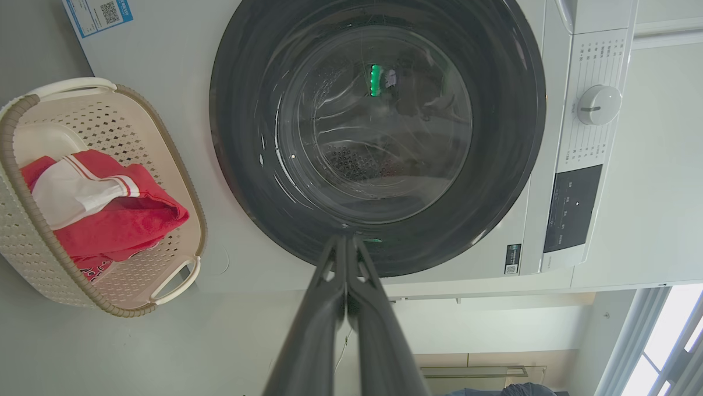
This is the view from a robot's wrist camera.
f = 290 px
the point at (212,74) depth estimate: 39.8 centimetres
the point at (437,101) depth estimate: 43.1 centimetres
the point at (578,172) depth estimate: 43.8 centimetres
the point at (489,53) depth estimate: 36.1 centimetres
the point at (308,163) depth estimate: 48.4 centimetres
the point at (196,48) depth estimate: 40.1 centimetres
